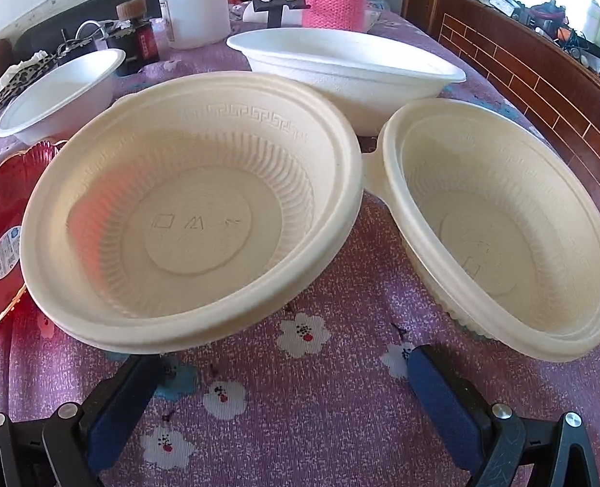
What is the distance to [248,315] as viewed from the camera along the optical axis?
0.07m

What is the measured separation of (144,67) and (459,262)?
347 mm

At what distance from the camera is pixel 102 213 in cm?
12.8

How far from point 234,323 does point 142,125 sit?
0.419 ft

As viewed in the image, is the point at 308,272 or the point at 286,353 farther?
the point at 286,353

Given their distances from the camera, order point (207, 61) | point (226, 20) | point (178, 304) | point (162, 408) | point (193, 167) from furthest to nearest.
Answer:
point (226, 20)
point (207, 61)
point (193, 167)
point (178, 304)
point (162, 408)

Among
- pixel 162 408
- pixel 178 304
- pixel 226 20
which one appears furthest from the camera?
pixel 226 20

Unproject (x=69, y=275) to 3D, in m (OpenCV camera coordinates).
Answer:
(-0.090, 0.011, 0.090)

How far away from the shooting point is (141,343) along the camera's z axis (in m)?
0.06

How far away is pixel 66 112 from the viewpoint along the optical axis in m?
0.15

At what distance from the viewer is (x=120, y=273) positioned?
0.12m

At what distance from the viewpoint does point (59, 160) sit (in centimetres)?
10.5

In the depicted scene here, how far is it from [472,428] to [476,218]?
0.413 feet

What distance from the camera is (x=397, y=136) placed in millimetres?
114

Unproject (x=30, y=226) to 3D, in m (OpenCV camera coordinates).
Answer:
(-0.110, -0.009, 0.085)

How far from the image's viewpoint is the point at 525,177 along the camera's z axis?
0.15m

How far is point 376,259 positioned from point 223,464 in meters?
0.11

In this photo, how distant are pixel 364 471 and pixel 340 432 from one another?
1.9 centimetres

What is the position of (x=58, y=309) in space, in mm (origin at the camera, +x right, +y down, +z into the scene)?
(-72, 19, 66)

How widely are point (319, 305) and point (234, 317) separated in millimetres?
61

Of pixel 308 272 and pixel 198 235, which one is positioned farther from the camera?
pixel 198 235

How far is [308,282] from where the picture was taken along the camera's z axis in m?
0.08

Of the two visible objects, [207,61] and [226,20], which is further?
[226,20]
